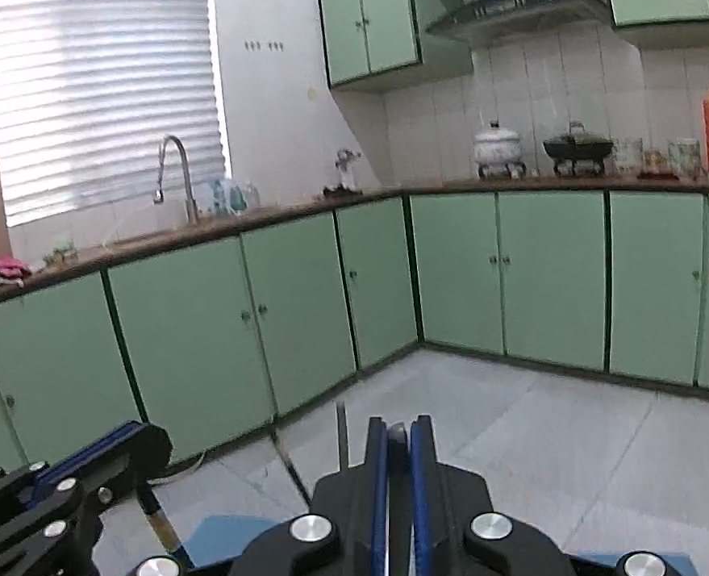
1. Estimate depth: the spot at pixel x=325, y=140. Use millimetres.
about 2568 millimetres
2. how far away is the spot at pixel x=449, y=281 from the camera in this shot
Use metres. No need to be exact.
about 2.19 metres
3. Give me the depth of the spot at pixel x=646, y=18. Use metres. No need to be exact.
about 1.32 metres
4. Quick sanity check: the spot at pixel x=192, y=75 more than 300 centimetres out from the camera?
no
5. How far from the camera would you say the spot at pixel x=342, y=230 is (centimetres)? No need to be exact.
about 199 centimetres
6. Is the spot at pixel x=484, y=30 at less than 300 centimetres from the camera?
yes
